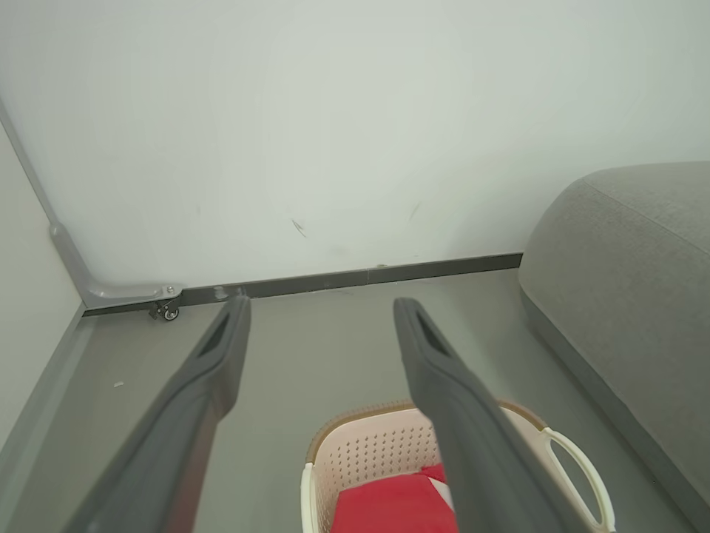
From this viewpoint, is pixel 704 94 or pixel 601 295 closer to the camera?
pixel 601 295

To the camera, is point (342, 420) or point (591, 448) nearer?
point (342, 420)

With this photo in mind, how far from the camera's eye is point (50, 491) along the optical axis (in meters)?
0.485

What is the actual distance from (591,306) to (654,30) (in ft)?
1.952

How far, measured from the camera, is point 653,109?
2.729ft

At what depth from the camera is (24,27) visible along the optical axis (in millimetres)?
534

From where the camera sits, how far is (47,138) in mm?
619

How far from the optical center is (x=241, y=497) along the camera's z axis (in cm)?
51.1

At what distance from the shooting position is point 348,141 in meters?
0.742

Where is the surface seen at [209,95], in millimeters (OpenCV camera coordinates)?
(-264, -311, 647)

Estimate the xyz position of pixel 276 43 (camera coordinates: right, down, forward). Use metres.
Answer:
(-0.137, -0.387, 0.626)

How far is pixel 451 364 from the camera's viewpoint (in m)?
0.076

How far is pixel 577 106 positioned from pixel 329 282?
669mm

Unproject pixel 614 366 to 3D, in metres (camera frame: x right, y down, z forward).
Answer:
(0.378, 0.146, 0.533)

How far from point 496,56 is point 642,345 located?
561mm

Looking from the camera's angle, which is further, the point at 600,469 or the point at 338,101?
the point at 338,101

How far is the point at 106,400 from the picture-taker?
62.3cm

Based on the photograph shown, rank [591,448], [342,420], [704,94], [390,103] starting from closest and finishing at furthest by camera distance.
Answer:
[342,420]
[591,448]
[390,103]
[704,94]

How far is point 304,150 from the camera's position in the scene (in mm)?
734

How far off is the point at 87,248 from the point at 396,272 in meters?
0.718

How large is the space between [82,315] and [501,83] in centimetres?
103.8

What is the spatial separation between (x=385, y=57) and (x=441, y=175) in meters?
0.273

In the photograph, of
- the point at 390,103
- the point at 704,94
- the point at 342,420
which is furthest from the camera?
the point at 704,94
